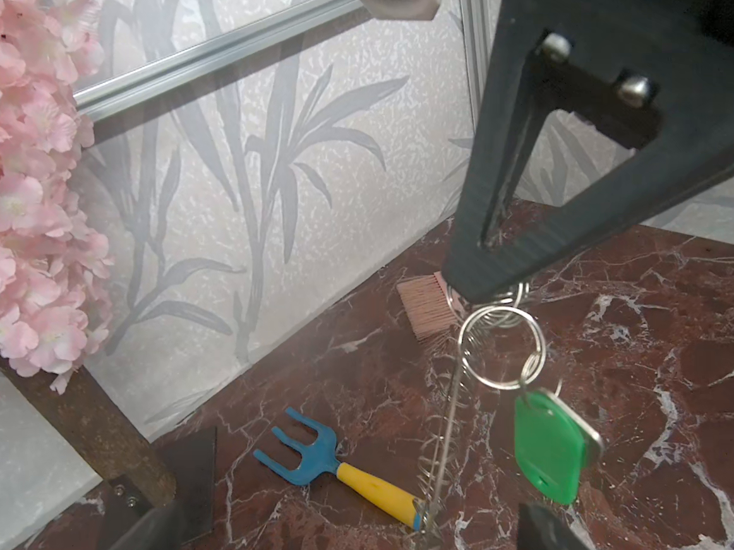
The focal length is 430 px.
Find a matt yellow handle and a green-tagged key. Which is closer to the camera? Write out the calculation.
Matt yellow handle: pixel (393, 499), depth ~ 41.3 cm
Green-tagged key: pixel (565, 446), depth ~ 13.0 cm
Depths: 13.0 < 41.3
Answer: green-tagged key
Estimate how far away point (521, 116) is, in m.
0.116
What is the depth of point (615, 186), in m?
0.100
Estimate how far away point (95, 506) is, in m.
0.539
